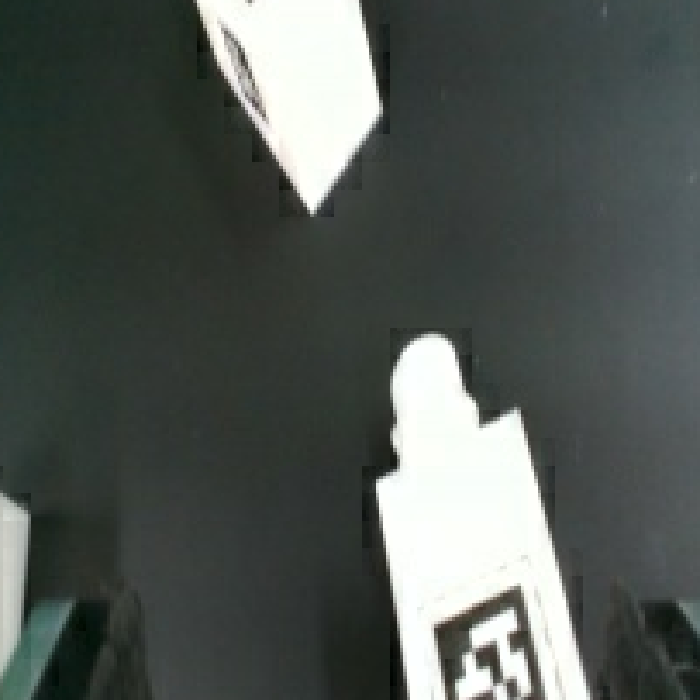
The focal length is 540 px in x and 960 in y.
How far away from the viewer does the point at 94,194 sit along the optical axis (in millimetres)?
226

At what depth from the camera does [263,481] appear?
17.8 cm

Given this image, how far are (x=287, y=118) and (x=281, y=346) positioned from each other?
0.145 feet

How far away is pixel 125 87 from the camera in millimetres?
240

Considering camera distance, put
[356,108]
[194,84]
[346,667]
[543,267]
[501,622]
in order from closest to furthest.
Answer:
1. [501,622]
2. [346,667]
3. [543,267]
4. [356,108]
5. [194,84]

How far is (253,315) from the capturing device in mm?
196

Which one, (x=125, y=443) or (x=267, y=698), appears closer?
(x=267, y=698)

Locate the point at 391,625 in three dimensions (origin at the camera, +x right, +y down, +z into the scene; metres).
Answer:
(0.012, 0.045, 0.159)

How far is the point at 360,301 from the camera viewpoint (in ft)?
0.621

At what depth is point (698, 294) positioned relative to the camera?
167 mm

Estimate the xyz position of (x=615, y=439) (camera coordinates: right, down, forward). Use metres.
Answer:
(0.077, 0.015, 0.161)

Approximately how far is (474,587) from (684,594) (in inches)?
2.57

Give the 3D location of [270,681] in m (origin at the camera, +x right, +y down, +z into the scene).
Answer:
(-0.024, 0.055, 0.161)

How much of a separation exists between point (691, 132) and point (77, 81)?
0.811ft

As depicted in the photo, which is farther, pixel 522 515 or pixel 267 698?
pixel 267 698

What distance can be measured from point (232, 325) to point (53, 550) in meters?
0.074

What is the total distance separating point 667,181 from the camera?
7.05 inches

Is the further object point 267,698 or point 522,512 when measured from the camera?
point 267,698

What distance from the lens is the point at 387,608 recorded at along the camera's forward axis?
0.527 feet

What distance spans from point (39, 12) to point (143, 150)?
0.088 m

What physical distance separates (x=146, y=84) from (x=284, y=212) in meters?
0.080

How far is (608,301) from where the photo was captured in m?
0.172

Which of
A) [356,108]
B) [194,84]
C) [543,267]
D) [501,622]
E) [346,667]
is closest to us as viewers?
[501,622]
